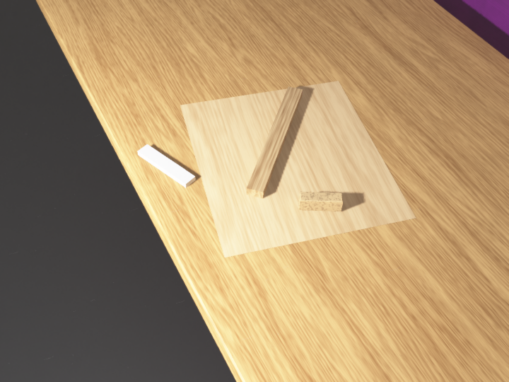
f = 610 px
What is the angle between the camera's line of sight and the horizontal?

~49°

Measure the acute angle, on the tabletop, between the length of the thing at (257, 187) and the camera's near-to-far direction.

~14°

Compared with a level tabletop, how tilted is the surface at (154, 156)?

~1°

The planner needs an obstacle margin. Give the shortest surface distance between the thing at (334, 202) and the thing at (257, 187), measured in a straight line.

~43 millimetres

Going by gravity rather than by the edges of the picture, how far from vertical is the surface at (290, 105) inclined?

~90°

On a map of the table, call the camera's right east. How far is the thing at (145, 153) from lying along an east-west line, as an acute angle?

~40°

